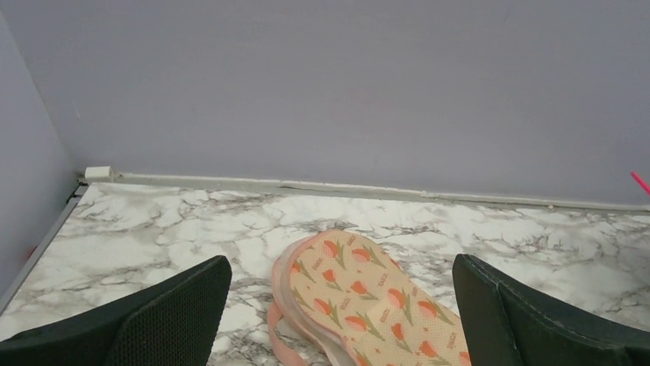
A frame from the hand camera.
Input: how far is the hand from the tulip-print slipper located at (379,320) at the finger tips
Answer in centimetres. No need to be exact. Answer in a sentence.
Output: The Euclidean distance from the gripper fingertips to the tulip-print slipper located at (379,320) is 34 cm.
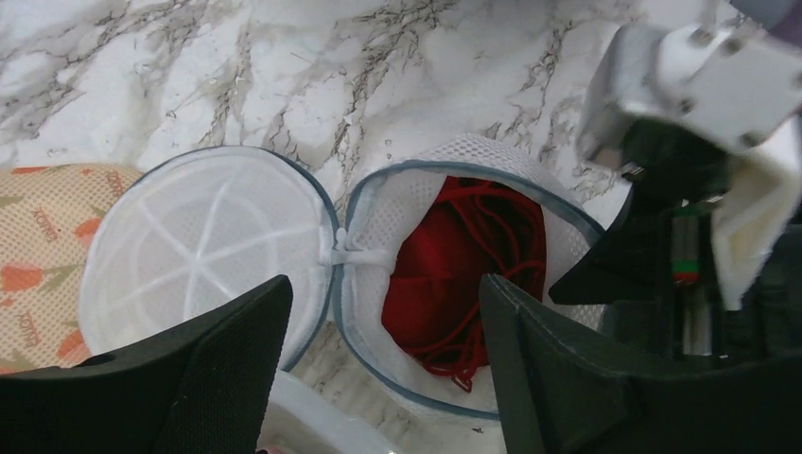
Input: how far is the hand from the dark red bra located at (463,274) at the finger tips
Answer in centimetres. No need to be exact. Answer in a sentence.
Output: The Euclidean distance from the gripper fingertips to the dark red bra located at (463,274) is 15 cm.
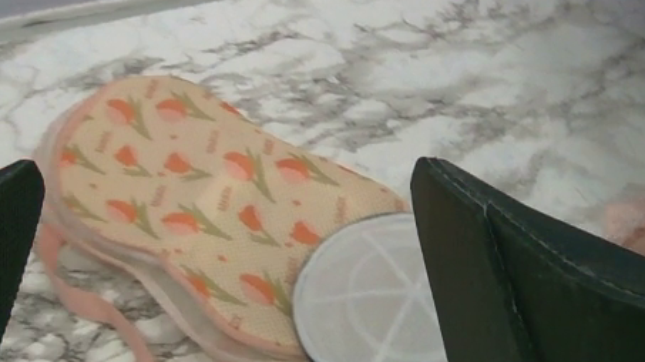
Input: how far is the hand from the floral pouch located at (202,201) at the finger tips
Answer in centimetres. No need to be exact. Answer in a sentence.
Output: The Euclidean distance from the gripper fingertips to the floral pouch located at (202,201) is 34 cm.
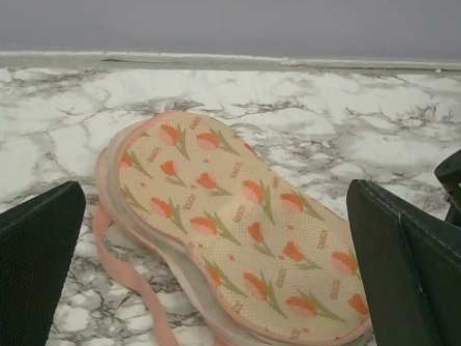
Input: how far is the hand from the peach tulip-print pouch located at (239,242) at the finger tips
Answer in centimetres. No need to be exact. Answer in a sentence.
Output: The Euclidean distance from the gripper fingertips to the peach tulip-print pouch located at (239,242) is 30 cm.
